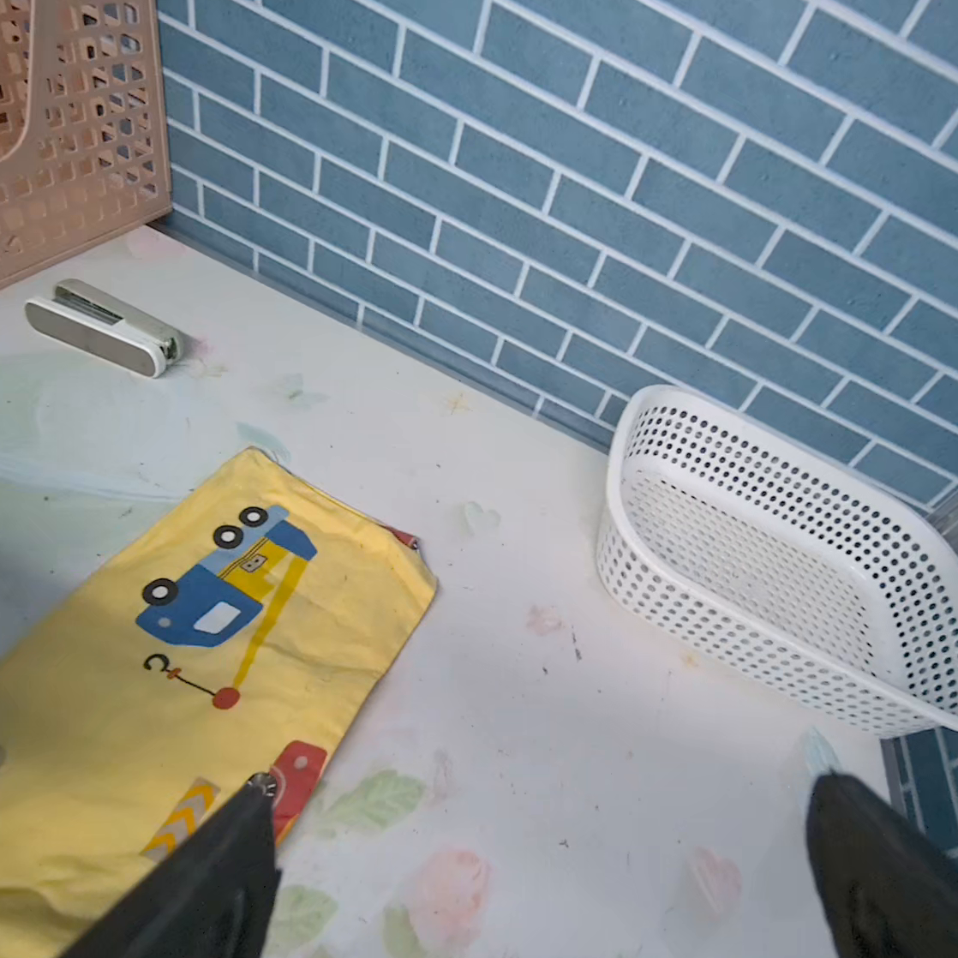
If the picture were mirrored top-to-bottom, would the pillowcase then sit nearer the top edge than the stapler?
yes
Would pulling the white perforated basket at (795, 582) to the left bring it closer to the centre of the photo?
yes
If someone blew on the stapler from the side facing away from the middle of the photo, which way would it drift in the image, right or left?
right
